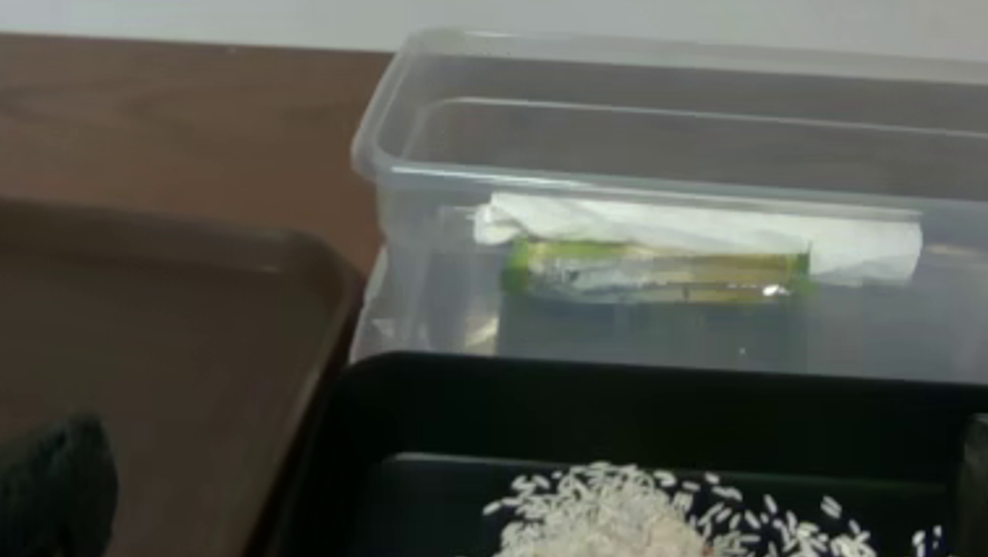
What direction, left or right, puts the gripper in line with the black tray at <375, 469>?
Left, judging by the image.
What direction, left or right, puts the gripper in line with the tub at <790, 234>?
Right, judging by the image.
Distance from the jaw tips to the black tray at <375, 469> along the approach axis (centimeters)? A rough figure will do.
Around 16 cm to go.
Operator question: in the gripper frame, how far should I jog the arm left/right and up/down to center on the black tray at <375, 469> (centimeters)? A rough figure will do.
Shift 5 cm to the left and 15 cm down.
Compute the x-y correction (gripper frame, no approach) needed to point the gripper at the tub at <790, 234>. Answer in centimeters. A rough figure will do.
The alignment correction needed for the tub at <790, 234> in gripper coordinates is 11 cm to the right and 10 cm down.
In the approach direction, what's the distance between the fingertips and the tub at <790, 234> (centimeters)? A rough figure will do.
Roughly 25 cm.
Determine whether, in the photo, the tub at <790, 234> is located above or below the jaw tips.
The tub at <790, 234> appears above the jaw tips in the photo.
